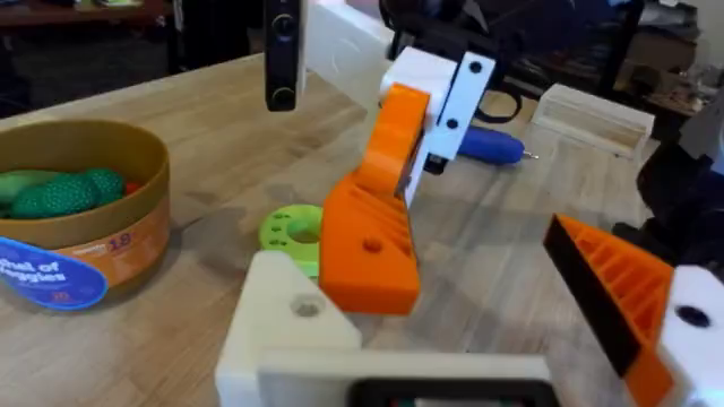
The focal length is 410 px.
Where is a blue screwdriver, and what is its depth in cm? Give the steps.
Position in the image: (491, 146)
Endpoints: (494, 164), (504, 134)
Size in the image = √((504 - 494)² + (164 - 134)²) = 32 px
True size ≈ 4.5 cm
Distance = focal length × true size / size in the image = 410 × 4.5 / 32 = 57.7 cm
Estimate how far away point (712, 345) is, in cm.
10.4
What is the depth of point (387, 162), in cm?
18.7
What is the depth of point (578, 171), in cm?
64.5
